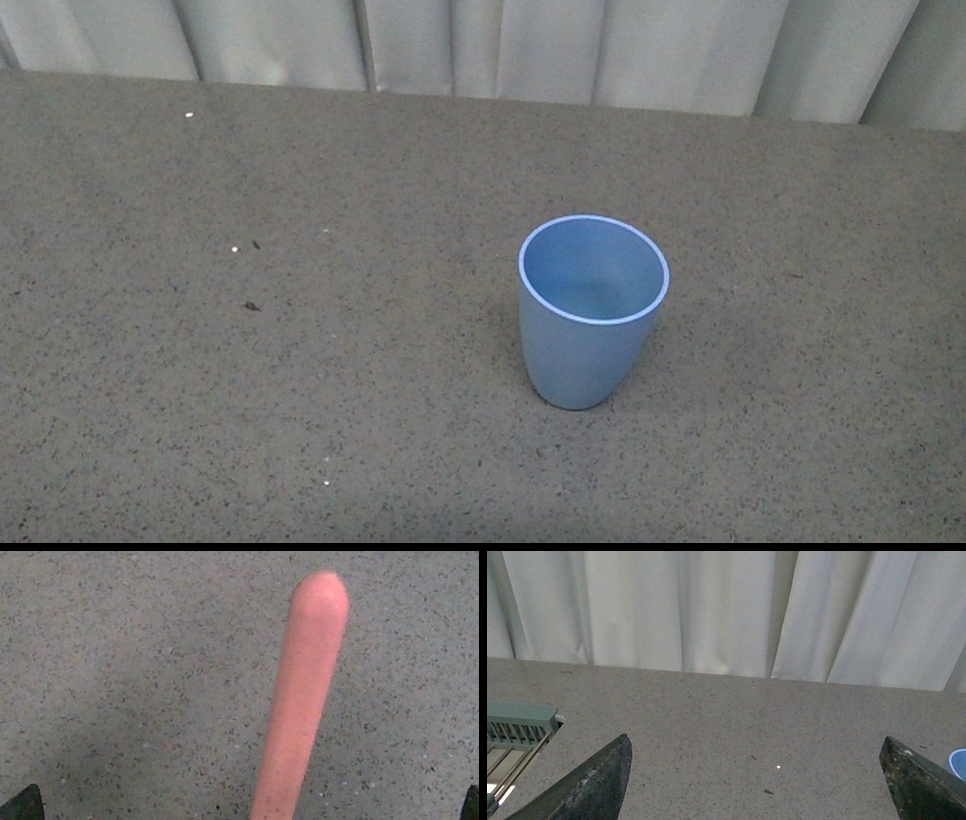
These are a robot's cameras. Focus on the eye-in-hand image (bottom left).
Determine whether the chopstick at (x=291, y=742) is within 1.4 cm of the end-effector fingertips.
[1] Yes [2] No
2
